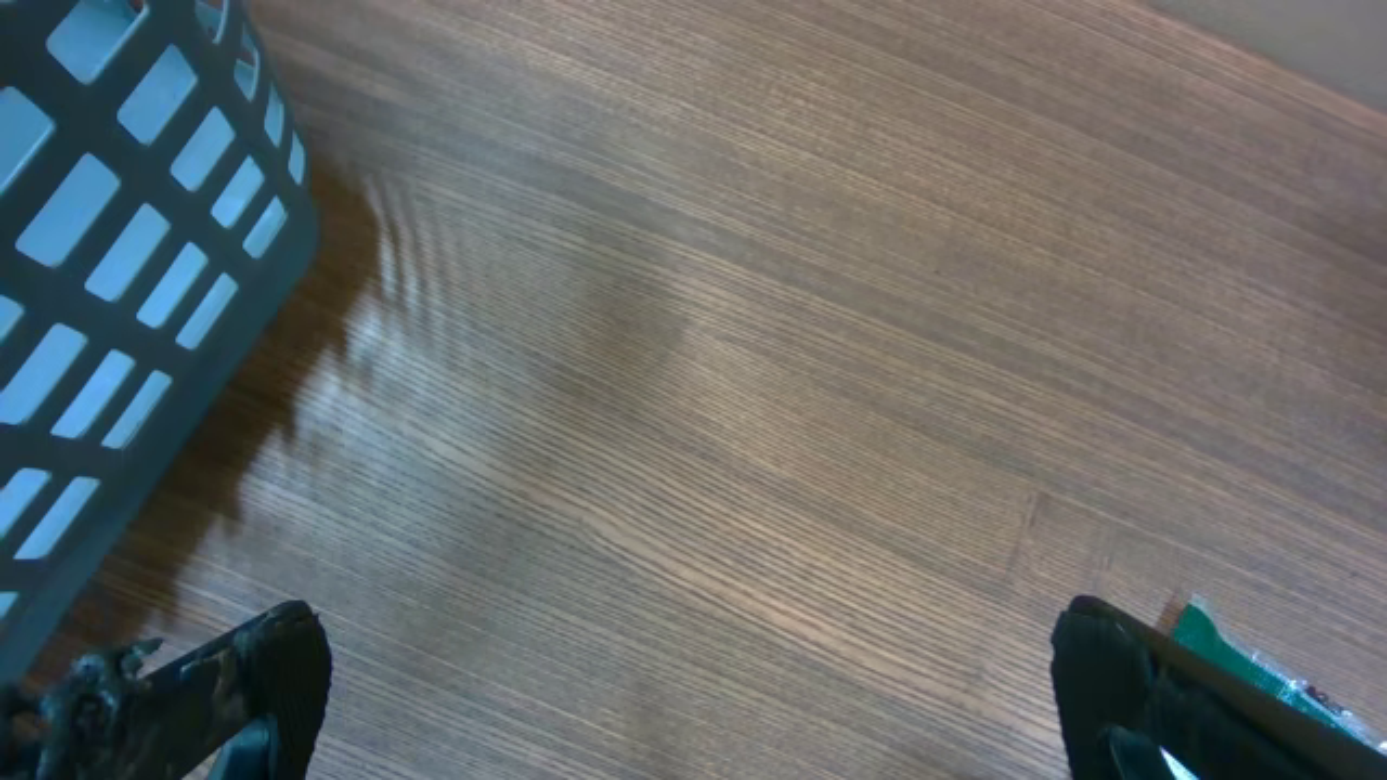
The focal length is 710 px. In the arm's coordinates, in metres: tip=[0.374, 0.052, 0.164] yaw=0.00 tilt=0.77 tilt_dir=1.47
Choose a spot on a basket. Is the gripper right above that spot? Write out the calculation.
Basket: pixel (157, 209)
Where the gripper would land: (644, 622)
Error right in the picture ~ -0.137 m
Error up in the picture ~ 0.104 m
Picture right, in the arm's axes = (cos(yaw), sin(yaw)) = (cos(0.00), sin(0.00)) = (1.000, 0.000)
Picture up, in the arm's axes = (-sin(yaw), cos(yaw)) = (0.000, 1.000)
Move = error right * picture right + error up * picture up = -0.137 * (1.000, 0.000) + 0.104 * (0.000, 1.000) = (-0.137, 0.104) m
Target = tip + move = (0.374, 0.052) + (-0.137, 0.104) = (0.237, 0.156) m
Length of the move = sqrt((-0.137)**2 + 0.104**2) = 0.172 m
Lined up (within 0.02 m)? 0.172 >= 0.02, so no
